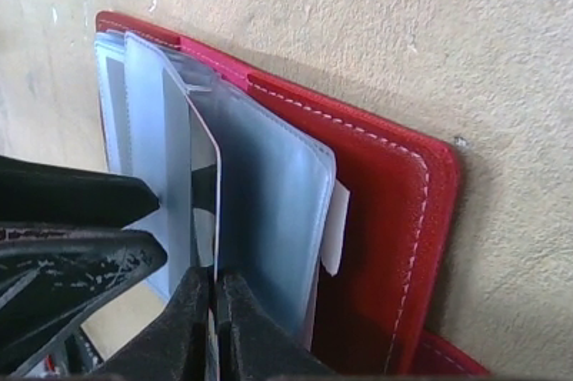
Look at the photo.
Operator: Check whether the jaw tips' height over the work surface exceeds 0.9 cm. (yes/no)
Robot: yes
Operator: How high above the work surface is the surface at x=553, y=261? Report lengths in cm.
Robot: 0.0 cm
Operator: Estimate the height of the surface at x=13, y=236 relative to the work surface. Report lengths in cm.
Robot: 6.2 cm
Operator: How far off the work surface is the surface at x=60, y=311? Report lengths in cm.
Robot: 5.4 cm
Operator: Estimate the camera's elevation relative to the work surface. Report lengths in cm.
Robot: 8.3 cm
